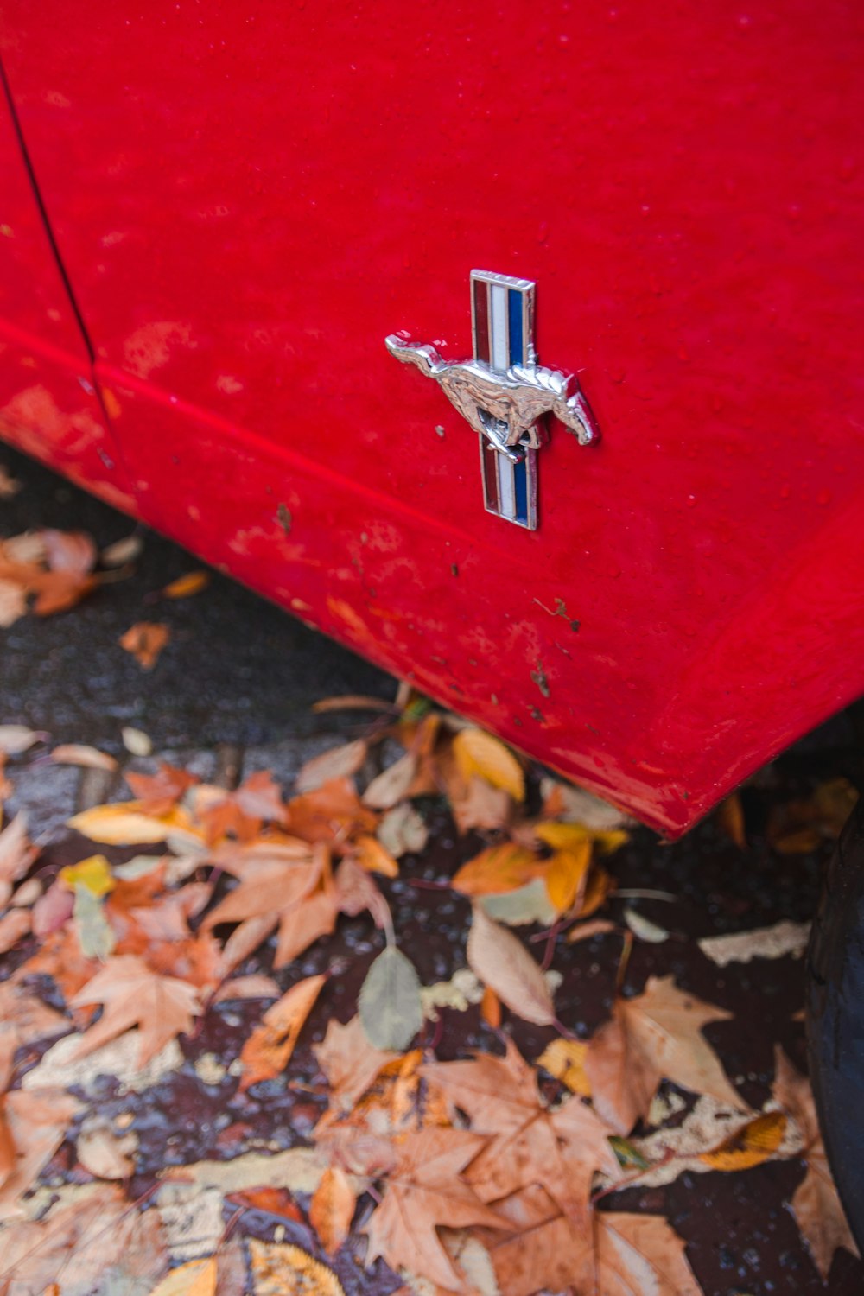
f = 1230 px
the curled leaf at <508, 969> width, estimated (inches)	1
the yellow leaf at <130, 824> width, estimated (inches)	1
longest extent of the yellow leaf at <130, 824> (inches)	3
length estimate for the tricolor bar badge at <504, 391> (inches)	4
